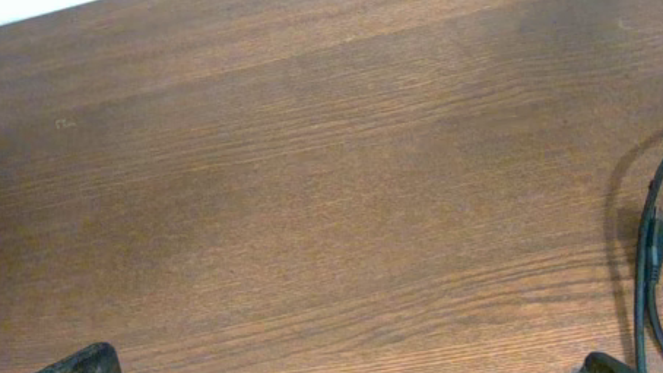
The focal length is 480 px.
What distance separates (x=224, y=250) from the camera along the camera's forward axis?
38.9 cm

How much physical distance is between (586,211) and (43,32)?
1.924 feet

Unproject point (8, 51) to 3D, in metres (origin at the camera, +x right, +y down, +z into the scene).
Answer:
(-0.360, -0.149, 0.553)

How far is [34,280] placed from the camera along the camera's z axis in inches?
16.43

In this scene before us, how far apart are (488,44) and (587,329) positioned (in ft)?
0.82

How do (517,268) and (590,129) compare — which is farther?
(590,129)

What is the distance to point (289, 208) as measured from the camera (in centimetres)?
39.2

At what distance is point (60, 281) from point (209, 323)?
0.14 m

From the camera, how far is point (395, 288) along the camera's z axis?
1.131ft

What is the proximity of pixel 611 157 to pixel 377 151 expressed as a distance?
0.18m

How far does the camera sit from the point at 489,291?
328mm

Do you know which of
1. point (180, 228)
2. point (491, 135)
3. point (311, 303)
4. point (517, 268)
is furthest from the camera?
point (180, 228)

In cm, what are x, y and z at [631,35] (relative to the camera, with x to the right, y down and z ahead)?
(25.4, -12.7, 38.9)

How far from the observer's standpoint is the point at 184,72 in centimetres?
48.1

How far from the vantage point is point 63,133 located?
48.2cm

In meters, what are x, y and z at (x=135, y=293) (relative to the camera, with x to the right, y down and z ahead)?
(-0.159, 0.087, 0.391)

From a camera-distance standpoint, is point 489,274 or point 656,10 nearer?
point 489,274

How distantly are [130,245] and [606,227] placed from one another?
0.38 meters

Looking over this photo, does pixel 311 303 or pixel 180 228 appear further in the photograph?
pixel 180 228

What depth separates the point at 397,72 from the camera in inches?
16.73

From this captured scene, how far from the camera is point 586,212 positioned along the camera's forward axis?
1.102 ft

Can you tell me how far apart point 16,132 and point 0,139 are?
0.059ft

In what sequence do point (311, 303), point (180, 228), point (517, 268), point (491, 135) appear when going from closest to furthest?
point (517, 268)
point (311, 303)
point (491, 135)
point (180, 228)
